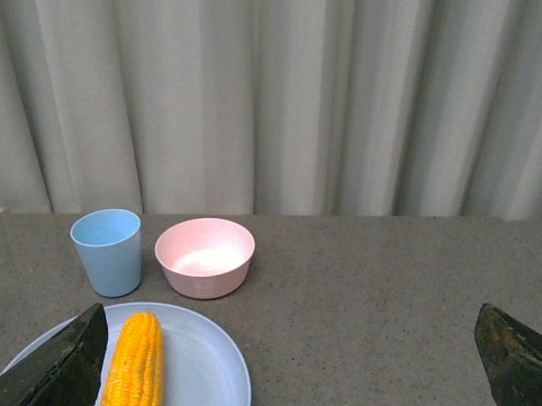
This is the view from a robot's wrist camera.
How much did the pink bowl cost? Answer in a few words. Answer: Can't tell from the photo.
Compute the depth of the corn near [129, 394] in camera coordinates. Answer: Approx. 341 mm
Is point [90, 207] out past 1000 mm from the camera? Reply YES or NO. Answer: NO
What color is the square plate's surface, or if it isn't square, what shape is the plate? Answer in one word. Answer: Round
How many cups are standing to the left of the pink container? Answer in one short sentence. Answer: There is one cup to the left of the pink container.
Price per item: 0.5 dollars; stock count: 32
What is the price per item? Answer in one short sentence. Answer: The price per item is 0.5 dollars.
